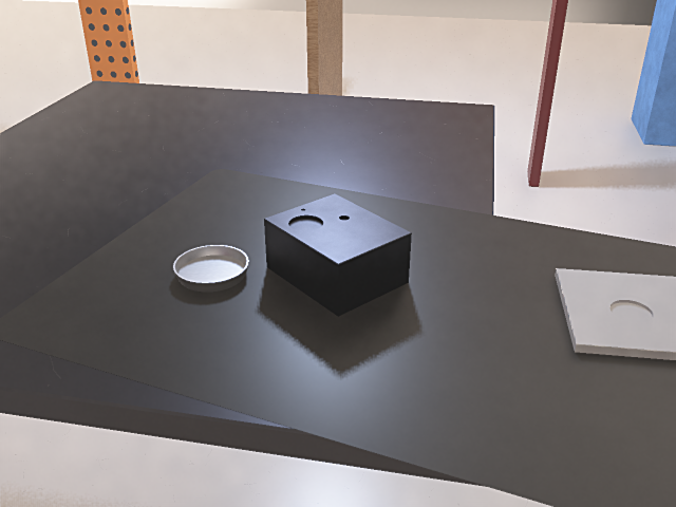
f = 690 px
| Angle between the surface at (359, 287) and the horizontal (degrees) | 90 |
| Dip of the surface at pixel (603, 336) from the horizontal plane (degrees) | 0 |
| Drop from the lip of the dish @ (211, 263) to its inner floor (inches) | 0.4 |
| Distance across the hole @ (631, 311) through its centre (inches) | 1.5 |
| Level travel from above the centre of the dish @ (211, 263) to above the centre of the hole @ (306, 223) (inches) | 3.8 |
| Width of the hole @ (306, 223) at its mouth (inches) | 1.4 |
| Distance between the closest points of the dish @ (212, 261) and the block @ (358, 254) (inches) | 0.7 |
